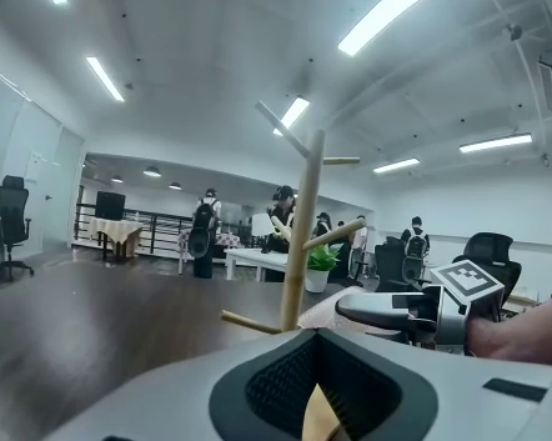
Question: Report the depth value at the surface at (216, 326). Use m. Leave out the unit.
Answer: 0.390

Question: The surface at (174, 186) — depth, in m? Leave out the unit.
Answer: 5.181

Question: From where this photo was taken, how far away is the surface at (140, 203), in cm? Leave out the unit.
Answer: 489.9

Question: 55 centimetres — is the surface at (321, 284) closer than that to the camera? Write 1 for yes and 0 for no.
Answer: 0

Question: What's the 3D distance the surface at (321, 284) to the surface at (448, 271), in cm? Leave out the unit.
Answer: 61.4

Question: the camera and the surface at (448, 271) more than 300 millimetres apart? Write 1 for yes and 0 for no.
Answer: 0

